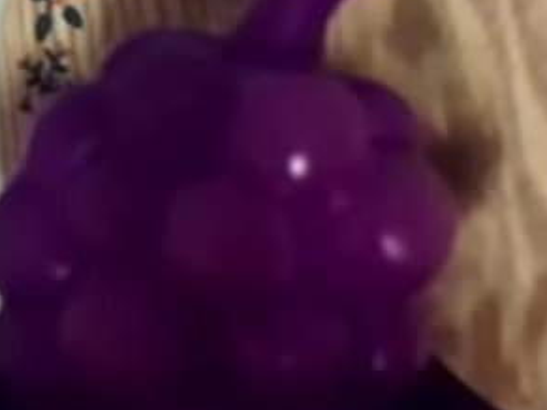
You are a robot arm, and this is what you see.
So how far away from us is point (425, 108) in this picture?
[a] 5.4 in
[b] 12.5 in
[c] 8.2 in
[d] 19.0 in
c

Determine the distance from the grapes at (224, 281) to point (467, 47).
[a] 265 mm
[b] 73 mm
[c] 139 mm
c

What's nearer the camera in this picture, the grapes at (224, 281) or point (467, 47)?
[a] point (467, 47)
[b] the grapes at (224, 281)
b

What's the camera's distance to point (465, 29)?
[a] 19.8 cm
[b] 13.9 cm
a

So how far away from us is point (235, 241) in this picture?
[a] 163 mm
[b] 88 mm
b

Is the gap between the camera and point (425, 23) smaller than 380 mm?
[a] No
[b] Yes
b

